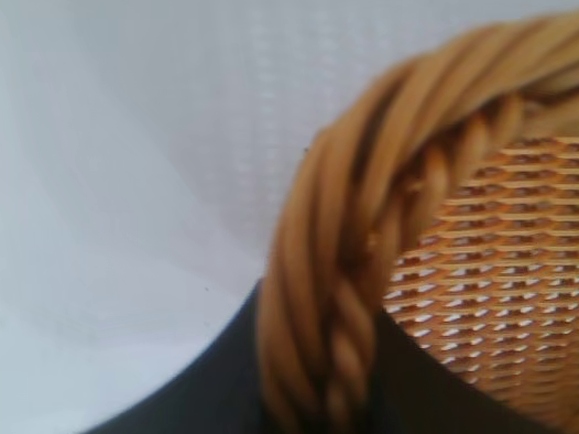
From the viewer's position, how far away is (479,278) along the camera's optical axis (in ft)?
0.581

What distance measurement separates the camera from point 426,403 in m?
0.070

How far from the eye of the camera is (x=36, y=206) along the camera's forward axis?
0.216m

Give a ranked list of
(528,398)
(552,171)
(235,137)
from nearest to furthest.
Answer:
(552,171) < (528,398) < (235,137)

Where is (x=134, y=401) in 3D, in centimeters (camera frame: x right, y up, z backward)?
(-6.5, -7.8, -24.8)

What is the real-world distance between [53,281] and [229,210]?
0.072 m

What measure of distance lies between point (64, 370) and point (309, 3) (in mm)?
176

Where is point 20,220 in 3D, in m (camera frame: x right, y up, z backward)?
(-0.099, -0.001, -0.216)

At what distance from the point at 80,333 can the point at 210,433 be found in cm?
18.9

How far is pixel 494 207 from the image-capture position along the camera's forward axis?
16.9 cm

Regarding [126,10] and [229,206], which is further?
[229,206]

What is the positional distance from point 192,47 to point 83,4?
3.9 centimetres

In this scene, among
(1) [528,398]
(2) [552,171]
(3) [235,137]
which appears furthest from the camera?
(3) [235,137]

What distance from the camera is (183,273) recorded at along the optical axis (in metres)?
0.238

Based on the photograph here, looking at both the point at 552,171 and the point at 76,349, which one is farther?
the point at 76,349

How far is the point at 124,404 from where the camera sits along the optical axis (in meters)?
0.248

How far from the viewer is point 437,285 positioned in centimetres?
17.4

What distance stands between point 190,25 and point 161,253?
90mm

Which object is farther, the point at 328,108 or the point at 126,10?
the point at 328,108

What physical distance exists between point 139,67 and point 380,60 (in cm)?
9.7

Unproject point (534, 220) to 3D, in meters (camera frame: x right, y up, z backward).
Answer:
(0.076, -0.001, -0.173)

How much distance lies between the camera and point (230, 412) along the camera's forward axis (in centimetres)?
6.9

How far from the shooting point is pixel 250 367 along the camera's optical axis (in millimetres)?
83
